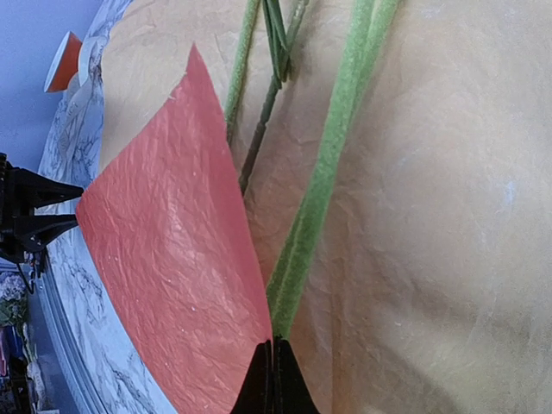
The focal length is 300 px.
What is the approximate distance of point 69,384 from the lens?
31.8 centimetres

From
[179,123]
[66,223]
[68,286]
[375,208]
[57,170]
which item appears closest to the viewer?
[375,208]

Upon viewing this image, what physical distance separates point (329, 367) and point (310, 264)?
45 mm

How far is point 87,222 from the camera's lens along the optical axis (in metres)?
0.26

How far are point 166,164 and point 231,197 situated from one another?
6.3 cm

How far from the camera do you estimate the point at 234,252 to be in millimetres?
147

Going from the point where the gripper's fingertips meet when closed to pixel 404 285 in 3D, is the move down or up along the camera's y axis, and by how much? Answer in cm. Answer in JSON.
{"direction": "up", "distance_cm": 2.3}

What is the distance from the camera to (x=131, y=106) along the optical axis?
0.806 feet

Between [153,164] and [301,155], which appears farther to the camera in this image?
[153,164]

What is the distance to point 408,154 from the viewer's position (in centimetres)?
10.1

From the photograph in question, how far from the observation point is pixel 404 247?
0.10 m

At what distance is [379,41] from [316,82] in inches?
1.37

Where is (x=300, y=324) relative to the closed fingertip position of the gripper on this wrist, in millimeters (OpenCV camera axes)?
(12, -1, 26)

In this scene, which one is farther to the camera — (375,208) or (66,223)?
(66,223)

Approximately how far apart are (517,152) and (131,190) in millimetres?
231

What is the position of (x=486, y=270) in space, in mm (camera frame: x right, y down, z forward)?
(73, 22, 80)

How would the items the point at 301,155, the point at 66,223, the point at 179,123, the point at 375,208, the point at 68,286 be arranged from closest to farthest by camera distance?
the point at 375,208 < the point at 301,155 < the point at 179,123 < the point at 66,223 < the point at 68,286

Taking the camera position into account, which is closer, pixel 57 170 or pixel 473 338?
pixel 473 338

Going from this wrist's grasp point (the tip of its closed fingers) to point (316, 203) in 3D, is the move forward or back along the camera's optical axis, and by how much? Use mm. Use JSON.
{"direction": "forward", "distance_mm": 26}

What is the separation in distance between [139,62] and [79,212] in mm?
166

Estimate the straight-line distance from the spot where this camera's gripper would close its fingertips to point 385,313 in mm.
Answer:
44

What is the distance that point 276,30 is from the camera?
13.7cm

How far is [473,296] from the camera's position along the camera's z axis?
3.19 inches

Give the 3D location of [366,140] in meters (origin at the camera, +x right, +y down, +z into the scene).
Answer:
(0.039, -0.025, 0.111)

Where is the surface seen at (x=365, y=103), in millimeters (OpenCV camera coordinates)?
(39, -41, 113)

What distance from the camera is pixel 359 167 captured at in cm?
11.2

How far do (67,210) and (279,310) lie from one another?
333 mm
